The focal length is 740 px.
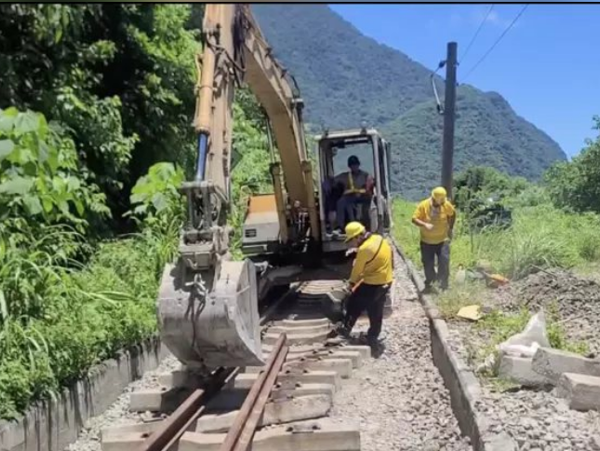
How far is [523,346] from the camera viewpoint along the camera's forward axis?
556 centimetres

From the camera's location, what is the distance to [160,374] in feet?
20.8

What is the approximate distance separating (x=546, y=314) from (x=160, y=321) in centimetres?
411

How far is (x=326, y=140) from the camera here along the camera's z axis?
918 cm

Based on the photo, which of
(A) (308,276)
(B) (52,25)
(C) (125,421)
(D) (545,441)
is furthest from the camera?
(A) (308,276)

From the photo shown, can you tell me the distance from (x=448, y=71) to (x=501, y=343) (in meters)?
8.58

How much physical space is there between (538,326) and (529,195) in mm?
7474

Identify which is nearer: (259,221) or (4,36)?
(4,36)

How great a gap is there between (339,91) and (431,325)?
49.9 meters

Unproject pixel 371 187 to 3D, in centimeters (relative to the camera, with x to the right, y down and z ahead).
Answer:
(87, -45, 899)

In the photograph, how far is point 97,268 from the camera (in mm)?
6896

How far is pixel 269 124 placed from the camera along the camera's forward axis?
26.9 feet

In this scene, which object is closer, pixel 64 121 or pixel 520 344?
pixel 520 344

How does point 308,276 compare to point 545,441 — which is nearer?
point 545,441

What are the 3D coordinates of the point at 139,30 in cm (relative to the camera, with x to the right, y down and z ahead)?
(-230, -278, 1054)

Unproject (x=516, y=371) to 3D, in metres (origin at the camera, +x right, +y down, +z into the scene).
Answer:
(1.50, 1.01, 5.14)

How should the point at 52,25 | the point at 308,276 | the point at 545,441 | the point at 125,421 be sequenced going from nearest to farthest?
the point at 545,441 → the point at 125,421 → the point at 52,25 → the point at 308,276

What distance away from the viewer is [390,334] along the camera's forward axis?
24.9 ft

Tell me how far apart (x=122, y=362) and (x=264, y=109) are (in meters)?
3.32

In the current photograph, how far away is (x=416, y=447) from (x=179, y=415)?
4.81ft

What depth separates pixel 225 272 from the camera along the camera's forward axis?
450 centimetres

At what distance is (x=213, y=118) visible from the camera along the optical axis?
16.6ft

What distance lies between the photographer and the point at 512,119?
86.4ft
